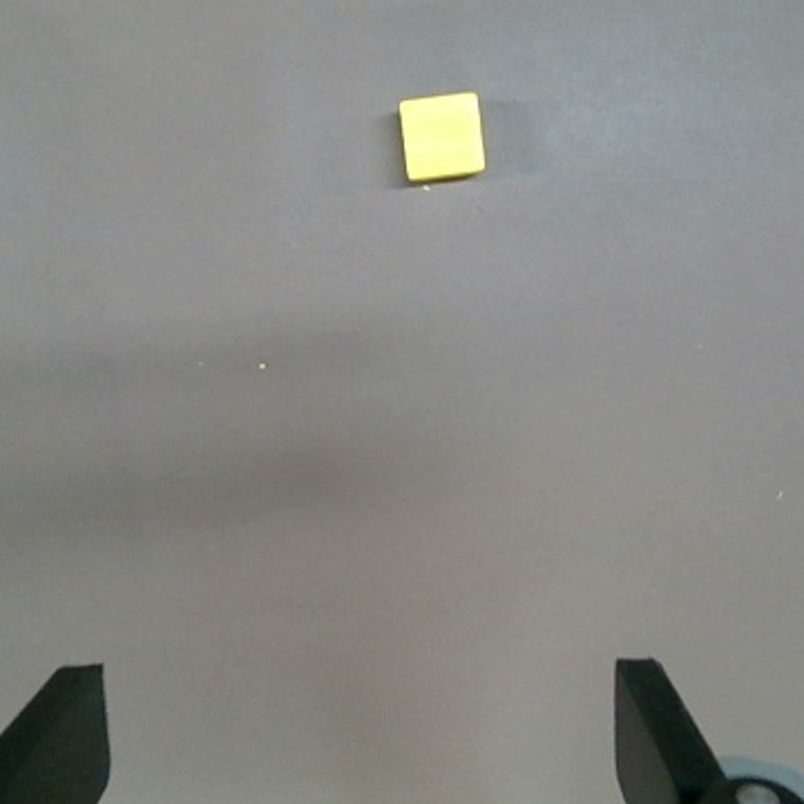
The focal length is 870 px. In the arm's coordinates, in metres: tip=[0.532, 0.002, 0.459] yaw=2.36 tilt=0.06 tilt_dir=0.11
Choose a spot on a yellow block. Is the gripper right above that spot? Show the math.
Yellow block: pixel (441, 126)
Spot straight below the gripper: (421, 341)
Error right in the picture ≈ 0.015 m
Error up in the picture ≈ 0.145 m
Picture right, in the arm's axes = (cos(yaw), sin(yaw)) = (cos(2.36), sin(2.36)) = (-0.710, 0.704)
Picture up, in the arm's axes = (-sin(yaw), cos(yaw)) = (-0.704, -0.710)
Move = error right × picture right + error up × picture up = 0.015 × (-0.710, 0.704) + 0.145 × (-0.704, -0.710) = (-0.113, -0.092) m
Goal = tip + move = (0.532, 0.002) + (-0.113, -0.092) = (0.419, -0.090) m
Distance to move = √((-0.113)² + (-0.092)²) = 0.146 m
Lined up (within 0.02 m)? 0.146 ≥ 0.02, so no
